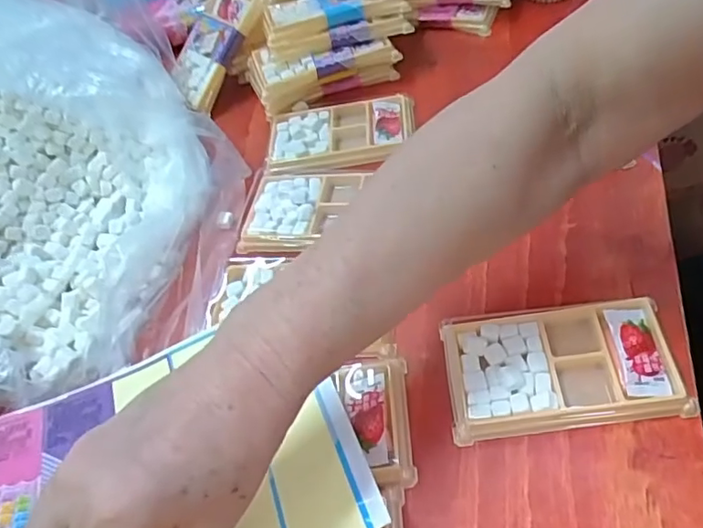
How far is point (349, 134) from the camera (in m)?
0.499
